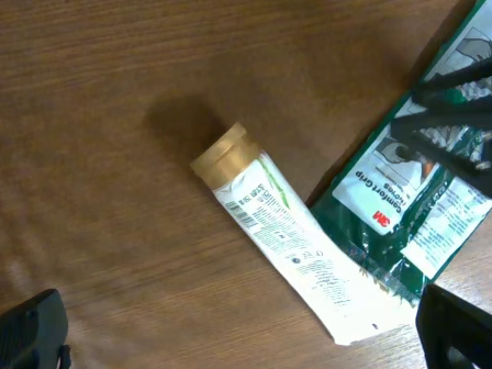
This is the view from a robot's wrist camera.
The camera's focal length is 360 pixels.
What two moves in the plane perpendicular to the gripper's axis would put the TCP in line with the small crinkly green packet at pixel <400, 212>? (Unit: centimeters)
13.4 centimeters to the right and 8.5 centimeters down
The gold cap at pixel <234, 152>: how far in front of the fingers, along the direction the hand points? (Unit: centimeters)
15.3 centimeters
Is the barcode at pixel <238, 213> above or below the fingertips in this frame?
Above
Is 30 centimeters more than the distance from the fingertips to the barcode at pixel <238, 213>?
Yep
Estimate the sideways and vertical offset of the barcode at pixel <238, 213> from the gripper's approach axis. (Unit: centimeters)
0.3 centimeters to the left and 5.9 centimeters down
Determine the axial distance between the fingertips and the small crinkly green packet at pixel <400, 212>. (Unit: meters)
0.192 meters
